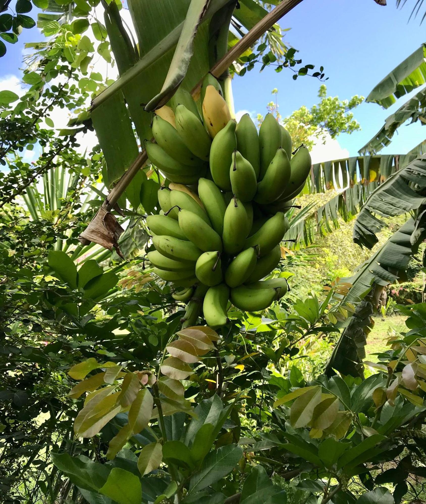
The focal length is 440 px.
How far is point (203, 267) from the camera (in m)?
0.81
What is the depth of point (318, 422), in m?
0.71
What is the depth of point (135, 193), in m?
1.09
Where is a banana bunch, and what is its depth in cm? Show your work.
Pixel: (222, 202)
Edges: (210, 75), (226, 321)
Size in pixels = sqrt((226 - 210)^2 + (321 - 75)^2) = 247 px
Physical size: about 51.3 cm
Depth = focal length * physical size / size in pixels = 440 * 51.3 / 247 = 91.4 cm
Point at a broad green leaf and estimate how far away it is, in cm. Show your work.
Pixel: (81, 470)
Edges: (50, 456), (105, 481)
Size in pixels = sqrt((105 - 50)^2 + (481 - 456)^2) = 60 px
Physical size: about 8.8 cm
Depth = focal length * physical size / size in pixels = 440 * 8.8 / 60 = 64.5 cm
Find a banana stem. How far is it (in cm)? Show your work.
Pixel: (193, 307)
Edges: (183, 328), (203, 285)
Size in pixels = sqrt((203 - 183)^2 + (328 - 285)^2) = 47 px
Physical size: about 9.4 cm
Depth = focal length * physical size / size in pixels = 440 * 9.4 / 47 = 88.0 cm
